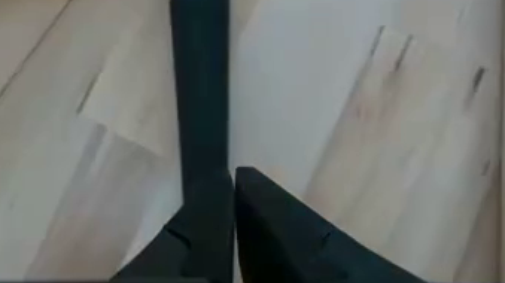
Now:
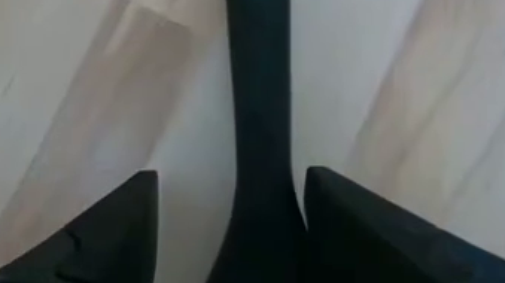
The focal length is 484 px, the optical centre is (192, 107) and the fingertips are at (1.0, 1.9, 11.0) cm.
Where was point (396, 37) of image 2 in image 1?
[315, 155]
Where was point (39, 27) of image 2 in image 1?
[36, 152]
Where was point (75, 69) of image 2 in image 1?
[65, 186]
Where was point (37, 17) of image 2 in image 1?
[35, 144]
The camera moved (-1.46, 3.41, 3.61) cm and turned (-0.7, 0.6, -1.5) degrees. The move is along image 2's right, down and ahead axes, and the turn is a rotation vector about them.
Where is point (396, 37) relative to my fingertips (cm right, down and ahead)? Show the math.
Same point in image 1: (315, 155)
Lens distortion: small
Corrected for the turn = (315, 155) rotated by (0.7, -0.6, 1.5) degrees = (308, 152)
Shift in y = 152 - 37 = 115 px
Pixels from centre = 152 - 107 = 45 px
Depth = (focal length * move down - pixels from centre * move ahead) / shift = (484 * 3.41 - 45 * 3.61) / 115 = (1650.44 - 162.45) / 115 = 1487.99 / 115 = 12.9 cm
Right of the camera = (x - centre x) * depth / focal length = (396 - 192) * 12.9 / 484 = 5.4 cm
Down from the camera = (y - centre y) * depth / focal length = (37 - 107) * 12.9 / 484 = -1.9 cm
From the fingertips = (right, down, depth) - fingertips = (5.4, -1.9, 12.9) - (1.0, 1.9, 11.0) = (4.4, -3.8, 1.9) cm
Is that point where the fingertips would close? no
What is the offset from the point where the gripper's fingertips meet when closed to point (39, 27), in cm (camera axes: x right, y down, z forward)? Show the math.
Same point in image 1: (36, 152)
Lens distortion: small
Corrected for the turn = (36, 152) rotated by (0.7, -0.6, 1.5) degrees = (29, 142)
Shift in y = 142 - 27 = 115 px
Pixels from centre = 142 - 107 = 35 px
Depth = (focal length * move down - pixels from centre * move ahead) / shift = (484 * 3.41 - 35 * 3.61) / 115 = (1650.44 - 126.35) / 115 = 1524.09 / 115 = 13.3 cm
Right of the camera = (x - centre x) * depth / focal length = (39 - 192) * 13.3 / 484 = -4.2 cm
Down from the camera = (y - centre y) * depth / focal length = (27 - 107) * 13.3 / 484 = -2.2 cm
From the fingertips = (right, down, depth) - fingertips = (-4.2, -2.2, 13.3) - (1.0, 1.9, 11.0) = (-5.2, -4.1, 2.3) cm
Is that point where the fingertips would close? no
